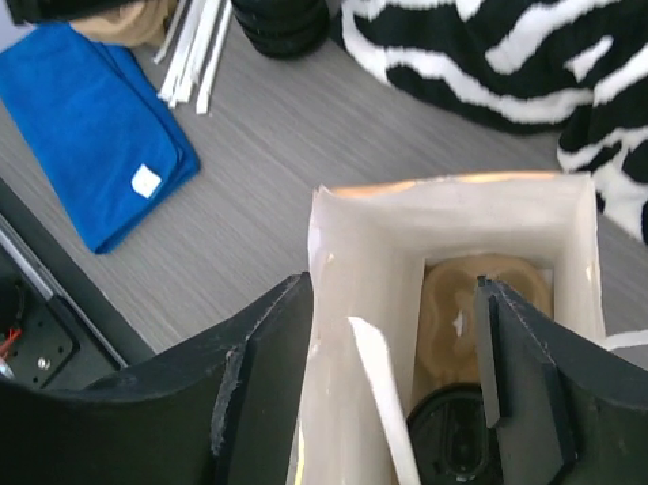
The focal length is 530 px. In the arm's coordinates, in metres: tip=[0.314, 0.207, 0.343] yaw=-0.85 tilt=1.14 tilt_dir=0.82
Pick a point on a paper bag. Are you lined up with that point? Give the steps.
Paper bag: pixel (376, 238)
Going straight down, the gripper lands at: (481, 339)
Error right in the image ≈ -0.038 m
Error up in the image ≈ 0.044 m
Image right, in the arm's axes = (cos(yaw), sin(yaw)) = (cos(-0.85), sin(-0.85)) = (0.660, -0.751)
Image up, in the arm's axes = (-sin(yaw), cos(yaw)) = (0.751, 0.660)
Move = error right × image right + error up × image up = -0.038 × (0.660, -0.751) + 0.044 × (0.751, 0.660) = (0.008, 0.058) m
Target = tip + move = (0.314, 0.207) + (0.008, 0.058) = (0.322, 0.265) m
Distance to move = √(0.008² + 0.058²) = 0.059 m
Lined up (within 0.02 m)? 0.059 ≥ 0.02, so no
